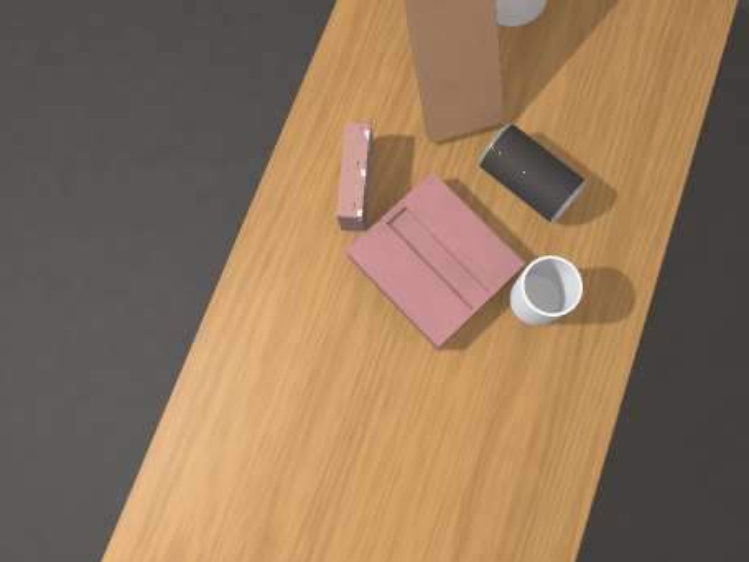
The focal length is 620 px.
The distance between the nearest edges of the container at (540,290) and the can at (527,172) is 2.3in.
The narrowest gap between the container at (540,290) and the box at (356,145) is 7.8in.
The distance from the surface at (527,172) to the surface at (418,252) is 6.4in.
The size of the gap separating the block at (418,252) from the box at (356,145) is 0.4in.
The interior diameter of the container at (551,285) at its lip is 2.4in.
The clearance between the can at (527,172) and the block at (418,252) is 2.0in.
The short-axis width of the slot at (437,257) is 1.2in.
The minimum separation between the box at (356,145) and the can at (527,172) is 5.4in.
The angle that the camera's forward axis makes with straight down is 12°.
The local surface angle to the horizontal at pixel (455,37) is 54°.
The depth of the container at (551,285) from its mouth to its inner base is 3.3in.
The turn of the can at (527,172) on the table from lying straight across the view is 41°.
